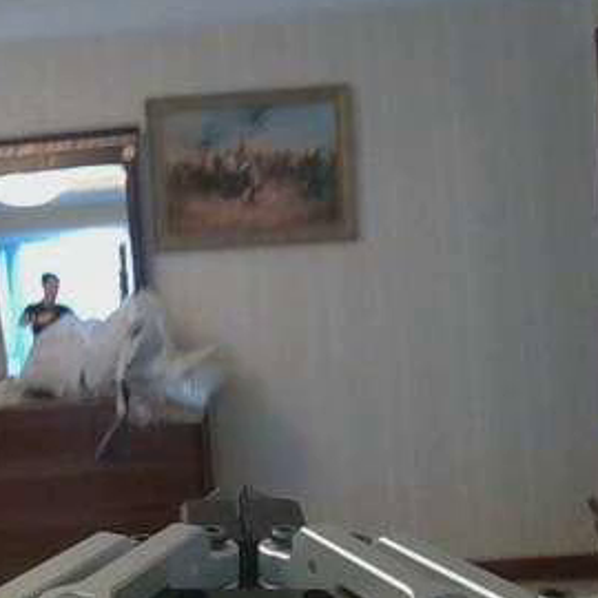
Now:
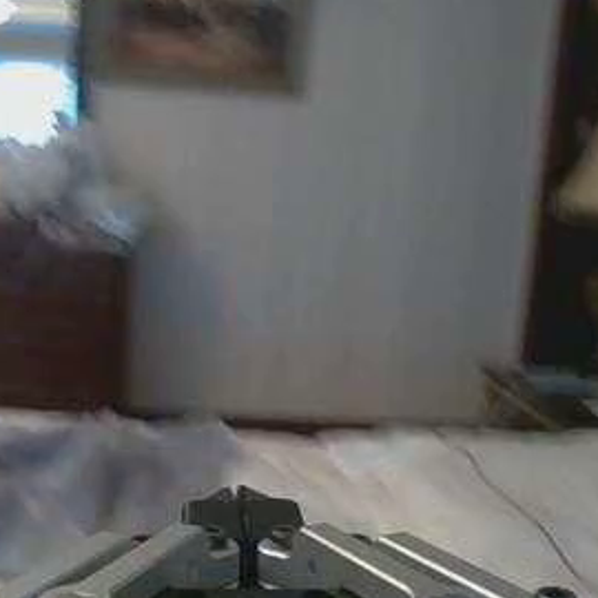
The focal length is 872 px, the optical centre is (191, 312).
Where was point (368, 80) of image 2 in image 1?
[423, 216]
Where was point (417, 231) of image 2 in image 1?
[498, 358]
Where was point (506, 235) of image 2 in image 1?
[592, 351]
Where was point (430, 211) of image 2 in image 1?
[508, 336]
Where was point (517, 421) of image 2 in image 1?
out of view
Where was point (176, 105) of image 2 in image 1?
[236, 265]
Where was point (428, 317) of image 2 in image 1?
[525, 446]
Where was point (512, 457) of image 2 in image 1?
out of view
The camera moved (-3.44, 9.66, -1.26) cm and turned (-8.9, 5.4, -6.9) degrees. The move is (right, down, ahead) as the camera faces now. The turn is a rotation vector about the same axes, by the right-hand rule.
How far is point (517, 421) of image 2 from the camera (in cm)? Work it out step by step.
Match in image 1: out of view, so can't triangulate
Depth ≈ 207.6 cm
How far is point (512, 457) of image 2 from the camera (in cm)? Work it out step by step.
Match in image 1: out of view, so can't triangulate
Depth ≈ 137.4 cm
